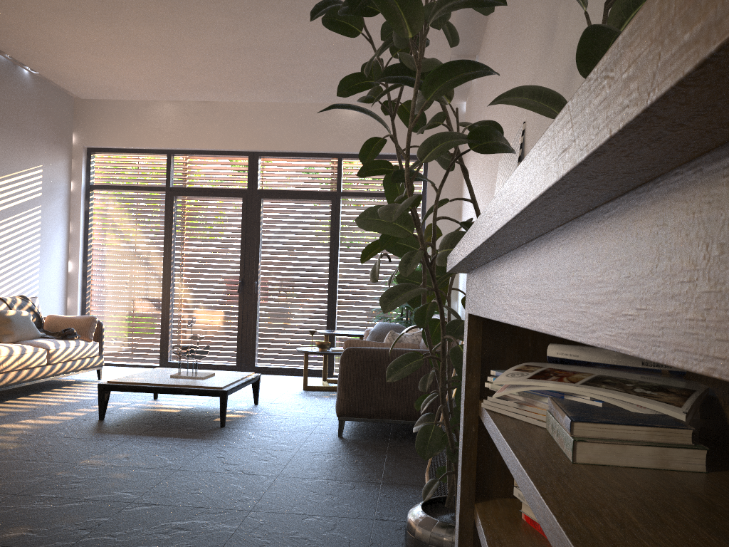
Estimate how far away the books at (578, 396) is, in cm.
120.0
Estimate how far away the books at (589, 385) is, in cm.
114.5
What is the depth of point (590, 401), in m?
1.210
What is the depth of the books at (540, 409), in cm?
117.3
